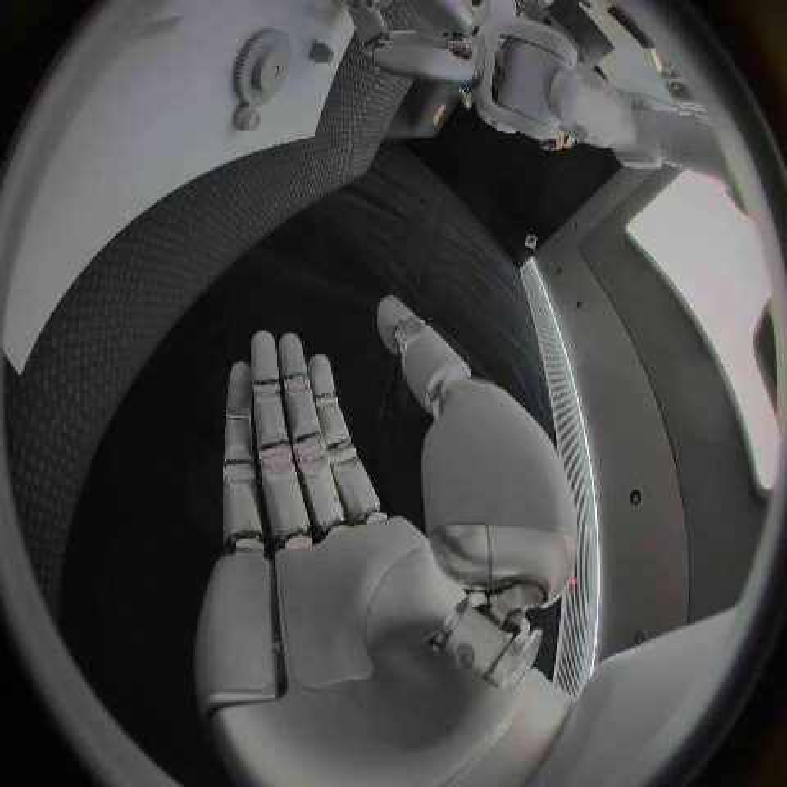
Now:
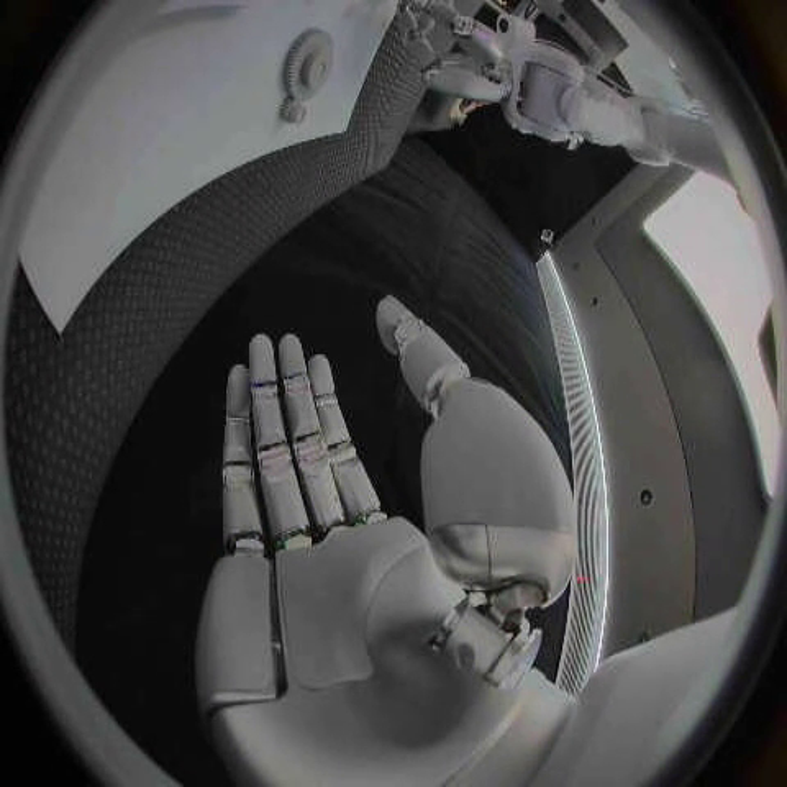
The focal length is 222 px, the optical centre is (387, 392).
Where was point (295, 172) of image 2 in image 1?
[259, 182]
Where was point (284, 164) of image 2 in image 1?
[244, 174]
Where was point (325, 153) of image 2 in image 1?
[292, 160]
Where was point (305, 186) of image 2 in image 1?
[272, 195]
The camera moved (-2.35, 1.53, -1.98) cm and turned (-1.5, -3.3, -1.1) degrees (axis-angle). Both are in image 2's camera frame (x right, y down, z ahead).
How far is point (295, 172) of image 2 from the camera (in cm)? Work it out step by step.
In image 1: (259, 182)
Lens distortion: too large to triangulate
Depth by eye ≈ 23.2 cm
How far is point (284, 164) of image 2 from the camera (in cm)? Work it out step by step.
In image 1: (244, 174)
Lens distortion: too large to triangulate
Depth by eye ≈ 19.9 cm
